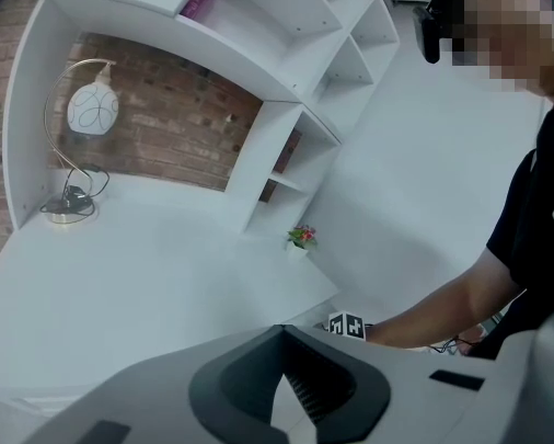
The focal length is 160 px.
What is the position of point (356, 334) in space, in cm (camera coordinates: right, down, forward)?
(17.7, 24.7, 29.2)

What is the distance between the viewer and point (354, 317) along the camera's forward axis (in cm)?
32.6

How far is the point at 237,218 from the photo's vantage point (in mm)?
653

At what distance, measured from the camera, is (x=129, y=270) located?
0.283 metres

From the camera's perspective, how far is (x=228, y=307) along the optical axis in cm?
33.2

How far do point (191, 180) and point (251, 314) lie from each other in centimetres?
64.0

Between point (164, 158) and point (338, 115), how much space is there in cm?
77.4

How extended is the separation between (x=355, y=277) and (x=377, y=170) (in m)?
0.542

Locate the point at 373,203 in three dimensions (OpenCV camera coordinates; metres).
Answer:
(0.461, -0.097, 0.722)

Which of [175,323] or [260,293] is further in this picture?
[260,293]

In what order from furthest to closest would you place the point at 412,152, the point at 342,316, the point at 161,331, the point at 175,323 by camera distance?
the point at 412,152, the point at 342,316, the point at 175,323, the point at 161,331

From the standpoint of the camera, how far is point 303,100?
0.467 m

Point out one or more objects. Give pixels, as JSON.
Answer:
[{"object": "lamp", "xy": [90, 109]}]

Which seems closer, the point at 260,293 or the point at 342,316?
the point at 342,316

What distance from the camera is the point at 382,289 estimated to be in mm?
644

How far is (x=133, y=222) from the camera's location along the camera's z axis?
0.411 meters

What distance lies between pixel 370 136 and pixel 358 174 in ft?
0.720

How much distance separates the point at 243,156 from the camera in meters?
0.657
